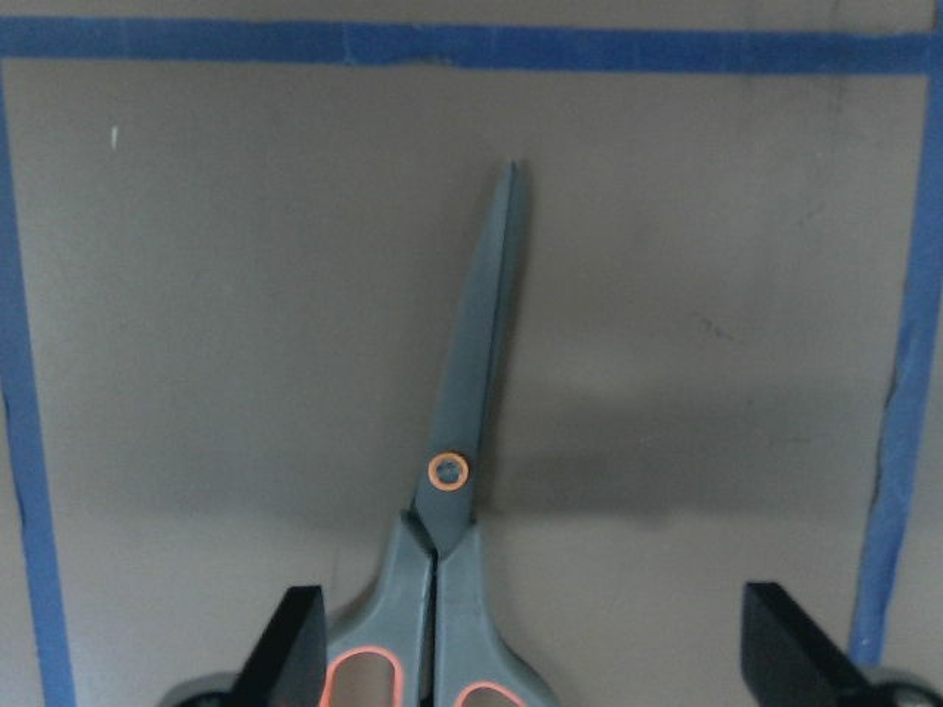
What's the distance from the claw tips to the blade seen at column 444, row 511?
36 mm
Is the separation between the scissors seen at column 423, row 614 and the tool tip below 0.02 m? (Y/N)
N
